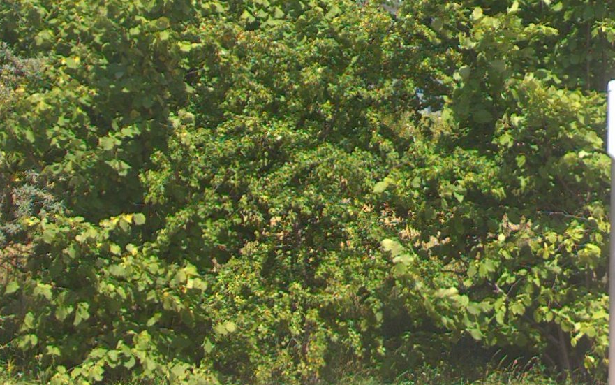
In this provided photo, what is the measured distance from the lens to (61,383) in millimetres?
13656

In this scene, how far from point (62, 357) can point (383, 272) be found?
1.85 m

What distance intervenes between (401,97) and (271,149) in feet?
2.55

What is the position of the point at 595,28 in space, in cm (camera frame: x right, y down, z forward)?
(165, -93, 1361)

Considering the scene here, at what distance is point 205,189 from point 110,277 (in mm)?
769

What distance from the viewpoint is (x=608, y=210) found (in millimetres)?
13511

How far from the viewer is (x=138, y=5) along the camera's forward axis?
1270 centimetres

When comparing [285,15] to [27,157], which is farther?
[285,15]

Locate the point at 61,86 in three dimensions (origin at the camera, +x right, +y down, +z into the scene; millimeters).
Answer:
(-1381, -592, 13489)

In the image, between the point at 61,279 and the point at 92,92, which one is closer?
the point at 92,92

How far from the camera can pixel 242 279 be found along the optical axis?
13.8 metres

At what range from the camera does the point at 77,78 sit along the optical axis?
13.6 meters

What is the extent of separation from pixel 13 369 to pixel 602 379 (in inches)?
135

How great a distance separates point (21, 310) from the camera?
1407cm

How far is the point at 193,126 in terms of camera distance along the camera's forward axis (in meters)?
13.3

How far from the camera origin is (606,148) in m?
13.1

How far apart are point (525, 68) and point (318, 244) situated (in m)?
1.67

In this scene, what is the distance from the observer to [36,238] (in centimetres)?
1401

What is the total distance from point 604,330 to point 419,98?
5.50 feet

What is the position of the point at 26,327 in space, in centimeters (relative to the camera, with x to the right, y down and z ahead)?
(-175, 83, 1506)
